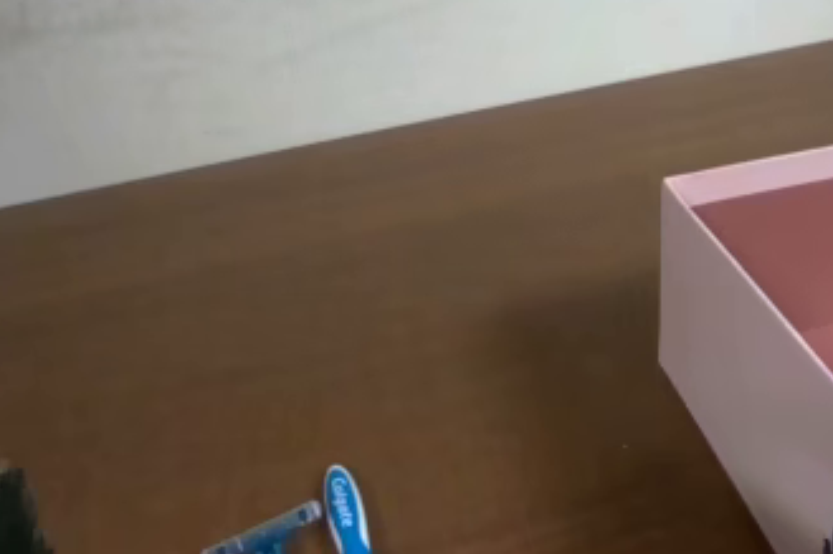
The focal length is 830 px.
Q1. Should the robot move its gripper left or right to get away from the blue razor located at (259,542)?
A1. right

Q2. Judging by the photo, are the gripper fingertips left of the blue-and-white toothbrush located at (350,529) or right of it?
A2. right

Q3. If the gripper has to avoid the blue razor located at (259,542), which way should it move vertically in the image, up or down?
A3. up

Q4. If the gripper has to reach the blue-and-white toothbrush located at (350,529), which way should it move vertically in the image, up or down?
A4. down

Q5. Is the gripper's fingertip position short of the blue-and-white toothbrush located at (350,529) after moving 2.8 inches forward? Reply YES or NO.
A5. YES

